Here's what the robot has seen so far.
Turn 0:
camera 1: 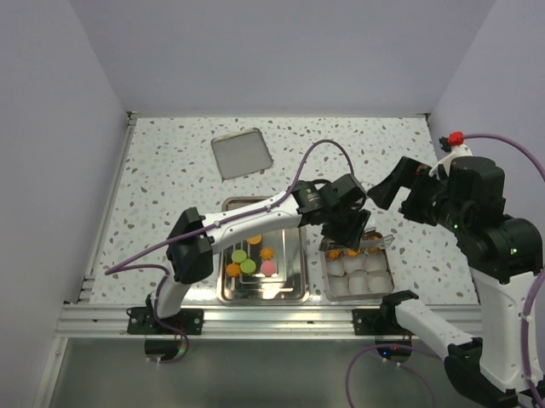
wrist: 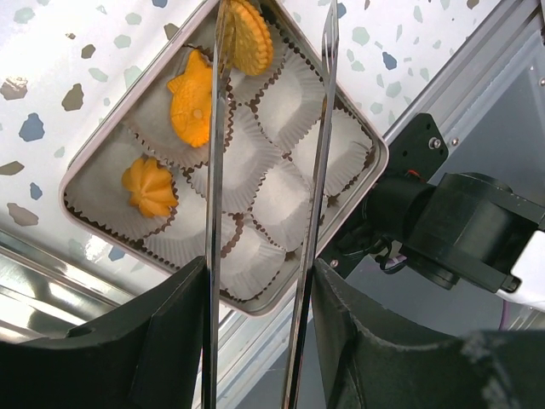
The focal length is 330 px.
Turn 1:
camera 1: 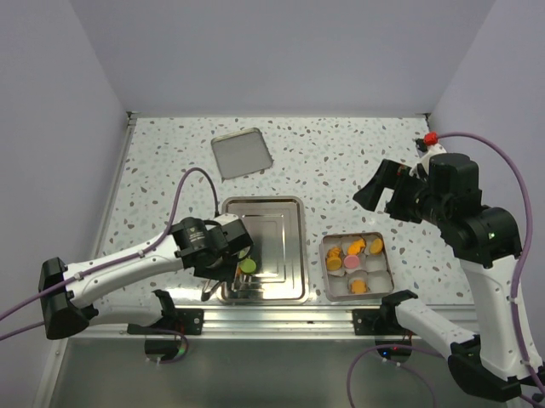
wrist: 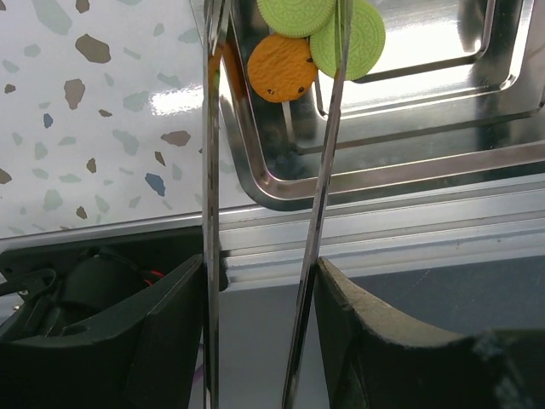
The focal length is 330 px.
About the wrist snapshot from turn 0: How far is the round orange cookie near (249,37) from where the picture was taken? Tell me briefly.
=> 210 mm from the camera.
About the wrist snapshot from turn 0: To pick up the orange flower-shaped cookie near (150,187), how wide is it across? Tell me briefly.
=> It measures about 40 mm.
